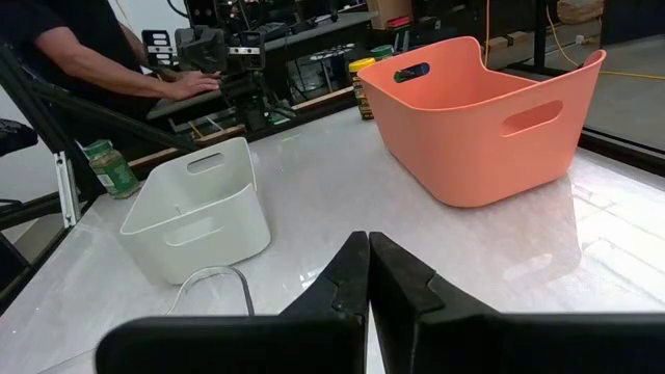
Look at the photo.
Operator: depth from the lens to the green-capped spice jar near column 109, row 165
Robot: 62.6 cm.
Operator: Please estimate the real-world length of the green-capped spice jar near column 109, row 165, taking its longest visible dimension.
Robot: 11.4 cm.
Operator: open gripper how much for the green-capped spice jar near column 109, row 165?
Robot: 5.8 cm.
